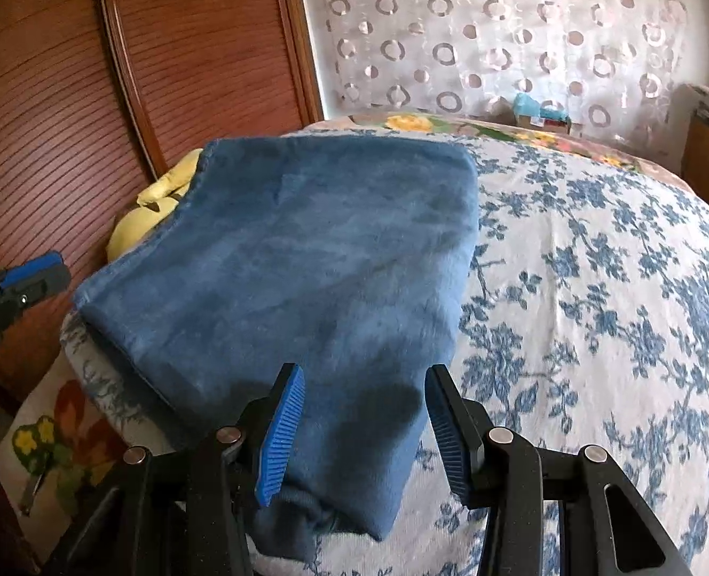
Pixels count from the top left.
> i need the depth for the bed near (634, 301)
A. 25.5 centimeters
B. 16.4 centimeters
B
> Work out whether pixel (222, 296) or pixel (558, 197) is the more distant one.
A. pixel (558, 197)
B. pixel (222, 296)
A
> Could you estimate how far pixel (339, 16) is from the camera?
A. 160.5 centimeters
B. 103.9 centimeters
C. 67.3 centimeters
A
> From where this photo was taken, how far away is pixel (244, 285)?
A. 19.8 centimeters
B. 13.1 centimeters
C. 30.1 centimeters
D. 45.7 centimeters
A
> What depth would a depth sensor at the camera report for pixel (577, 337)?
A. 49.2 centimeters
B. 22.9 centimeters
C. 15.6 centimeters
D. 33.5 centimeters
C
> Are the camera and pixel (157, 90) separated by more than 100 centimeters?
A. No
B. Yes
A
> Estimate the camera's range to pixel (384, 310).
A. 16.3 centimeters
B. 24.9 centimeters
A
